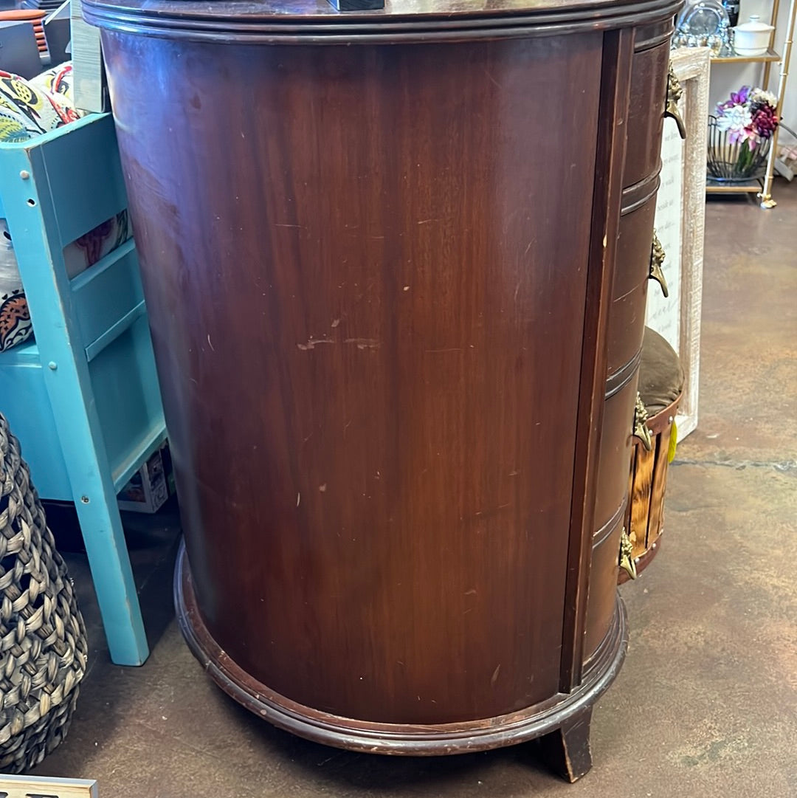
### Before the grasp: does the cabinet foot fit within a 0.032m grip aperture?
no

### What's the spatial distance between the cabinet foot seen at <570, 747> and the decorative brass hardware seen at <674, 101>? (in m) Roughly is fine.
0.9m

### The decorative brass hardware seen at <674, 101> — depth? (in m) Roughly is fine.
1.7m

